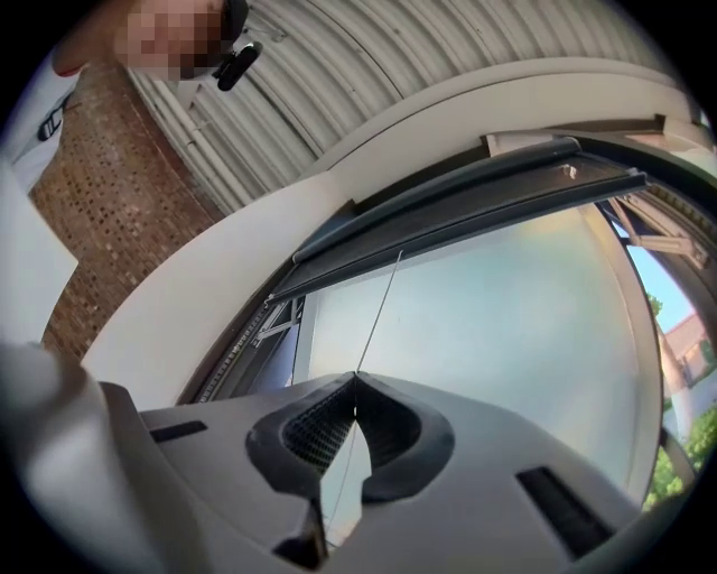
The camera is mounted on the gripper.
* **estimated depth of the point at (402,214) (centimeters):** 36.7
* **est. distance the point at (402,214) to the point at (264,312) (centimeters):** 43.9
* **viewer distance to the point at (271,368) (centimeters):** 44.4
